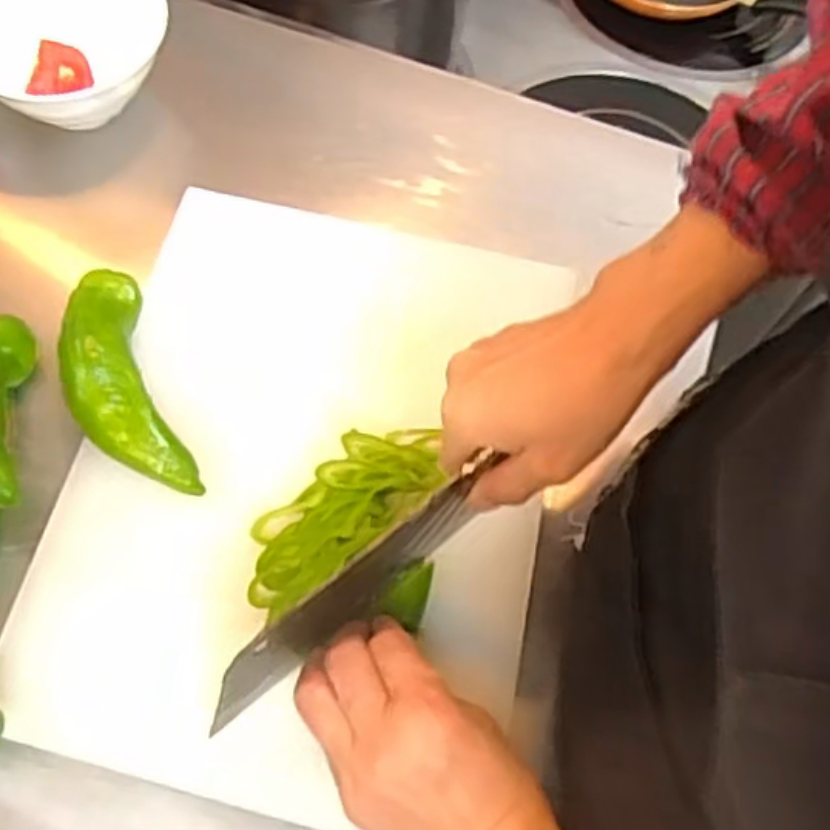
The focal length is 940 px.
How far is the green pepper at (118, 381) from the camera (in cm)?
54.0
